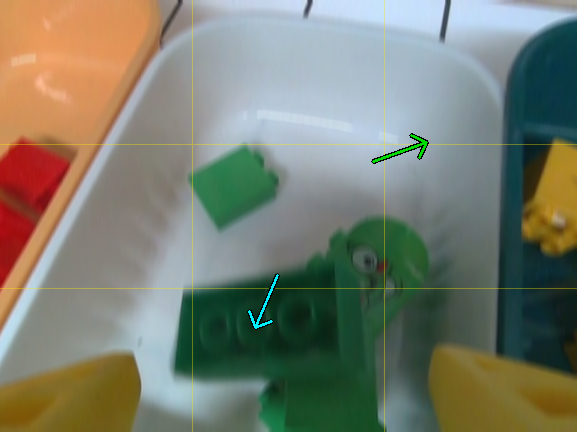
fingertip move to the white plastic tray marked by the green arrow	8 centimetres right / 3 centimetres up / 13 centimetres forward
